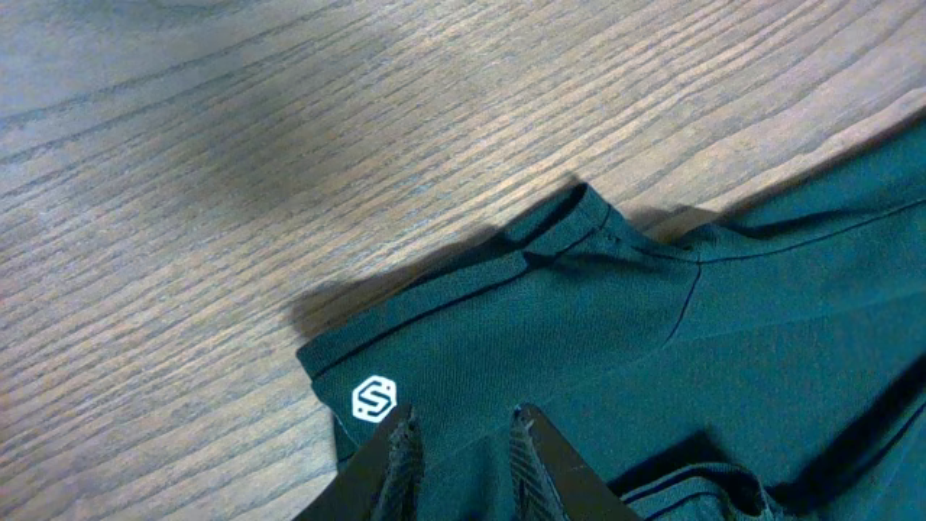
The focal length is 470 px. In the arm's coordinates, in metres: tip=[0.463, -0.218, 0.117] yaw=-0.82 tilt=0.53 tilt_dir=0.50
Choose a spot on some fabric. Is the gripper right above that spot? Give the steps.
Fabric: at (715, 349)
Where the gripper would land: (427, 351)
Gap right in the image ≈ 0.144 m
Gap up in the image ≈ -0.002 m
Image right, in the arm's axes = (cos(yaw), sin(yaw)) = (cos(-0.82), sin(-0.82)) = (0.682, -0.731)
Image up, in the arm's axes = (-sin(yaw), cos(yaw)) = (0.731, 0.682)
Move = gap right · image right + gap up · image up = 0.144 · (0.682, -0.731) + (-0.002) · (0.731, 0.682) = (0.097, -0.107) m
Goal = tip + move = (0.463, -0.218) + (0.097, -0.107) = (0.560, -0.325) m
Distance to move = √(0.097² + (-0.107)²) = 0.144 m
Lined up (within 0.02 m)? 0.144 ≥ 0.02, so no
